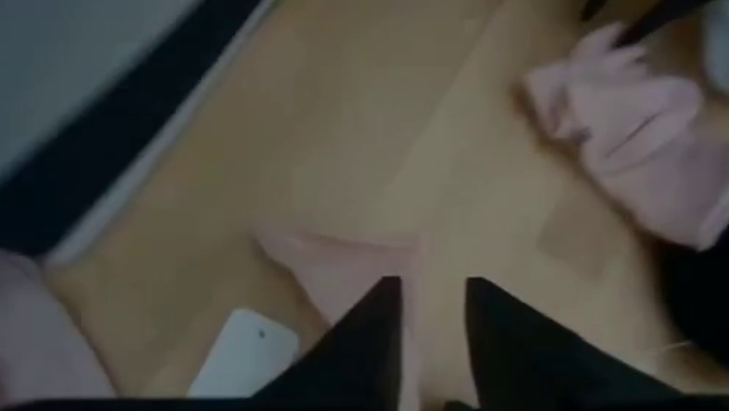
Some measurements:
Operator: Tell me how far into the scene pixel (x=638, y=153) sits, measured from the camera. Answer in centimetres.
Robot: Maybe 27.2 centimetres.
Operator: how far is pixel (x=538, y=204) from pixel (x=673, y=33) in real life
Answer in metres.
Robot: 0.180 metres or so.
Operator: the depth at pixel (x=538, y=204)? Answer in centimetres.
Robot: About 27.4 centimetres from the camera.
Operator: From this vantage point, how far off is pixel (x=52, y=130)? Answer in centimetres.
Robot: The depth is 15.9 centimetres.
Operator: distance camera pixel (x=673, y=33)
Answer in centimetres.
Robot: Roughly 33.0 centimetres from the viewpoint.
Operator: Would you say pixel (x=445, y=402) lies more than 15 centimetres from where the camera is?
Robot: yes
